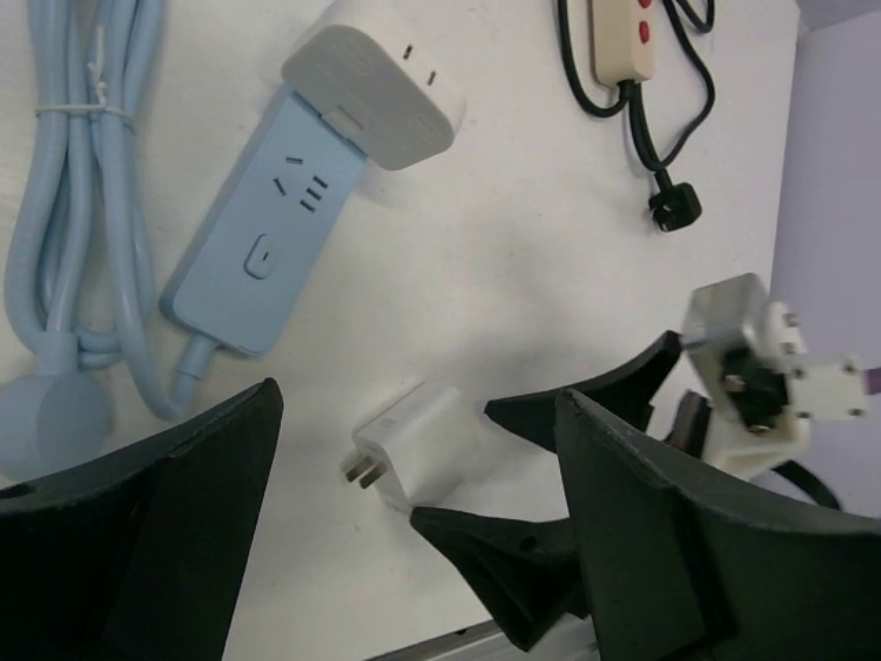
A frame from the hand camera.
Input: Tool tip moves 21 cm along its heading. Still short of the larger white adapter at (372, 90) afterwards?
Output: no
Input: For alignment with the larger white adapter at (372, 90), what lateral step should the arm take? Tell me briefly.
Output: Should be 2.1 cm left.
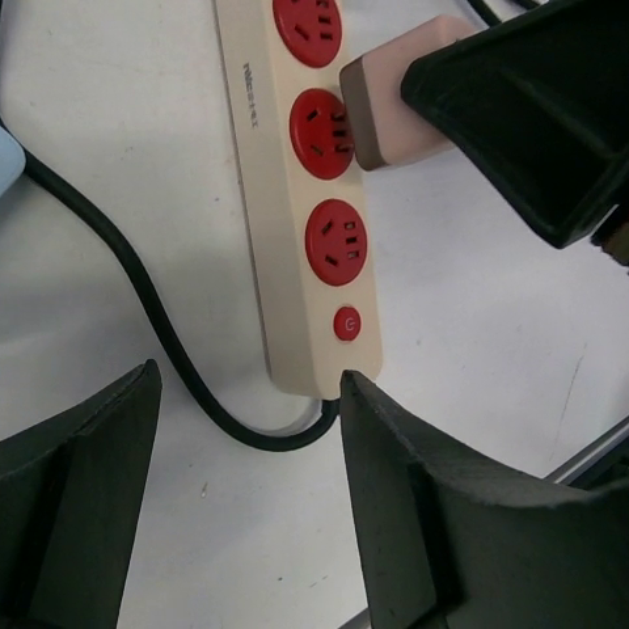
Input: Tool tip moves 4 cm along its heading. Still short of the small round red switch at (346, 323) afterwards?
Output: yes
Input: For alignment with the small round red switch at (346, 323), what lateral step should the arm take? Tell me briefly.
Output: Should be 3.9 cm right.
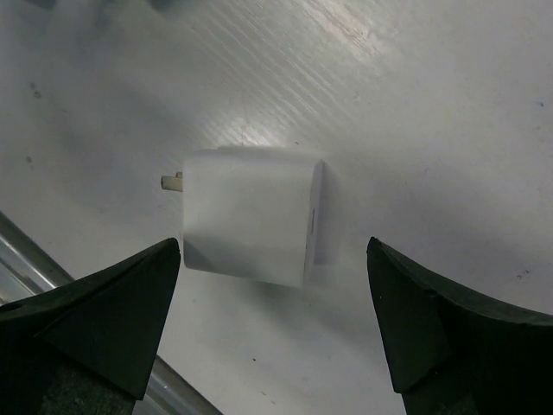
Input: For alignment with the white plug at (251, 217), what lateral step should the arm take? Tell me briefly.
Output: Should be 0.8 cm left.
